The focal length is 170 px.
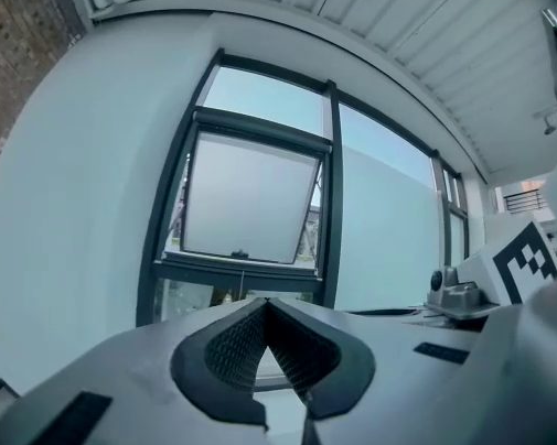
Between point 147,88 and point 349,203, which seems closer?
point 147,88

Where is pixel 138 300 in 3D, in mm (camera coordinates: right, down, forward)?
(-594, 345, 539)

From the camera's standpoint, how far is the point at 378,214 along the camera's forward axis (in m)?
1.13

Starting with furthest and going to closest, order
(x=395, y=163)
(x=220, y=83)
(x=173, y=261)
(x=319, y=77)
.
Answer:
1. (x=395, y=163)
2. (x=319, y=77)
3. (x=220, y=83)
4. (x=173, y=261)

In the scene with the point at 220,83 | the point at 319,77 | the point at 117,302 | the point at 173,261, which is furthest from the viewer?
the point at 319,77

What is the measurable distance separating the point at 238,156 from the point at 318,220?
622 mm

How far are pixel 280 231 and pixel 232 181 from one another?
0.47 m

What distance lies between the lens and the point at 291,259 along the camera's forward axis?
3.981 feet

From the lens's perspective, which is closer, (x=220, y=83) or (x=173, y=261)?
(x=173, y=261)

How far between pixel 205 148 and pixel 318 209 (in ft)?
2.67

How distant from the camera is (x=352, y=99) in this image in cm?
121.3

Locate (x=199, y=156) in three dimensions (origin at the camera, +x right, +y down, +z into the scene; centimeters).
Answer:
(-47.2, -39.5, 88.7)

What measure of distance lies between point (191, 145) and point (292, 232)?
842mm

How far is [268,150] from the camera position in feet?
3.23

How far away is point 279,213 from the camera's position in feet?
3.64

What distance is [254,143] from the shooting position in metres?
0.95

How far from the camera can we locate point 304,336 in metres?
0.07

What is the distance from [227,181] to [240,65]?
3.050 feet

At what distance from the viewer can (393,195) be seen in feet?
4.04

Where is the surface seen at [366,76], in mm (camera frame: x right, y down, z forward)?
(733, -1152, 989)

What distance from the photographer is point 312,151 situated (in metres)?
0.98

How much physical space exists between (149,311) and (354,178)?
1.42 meters
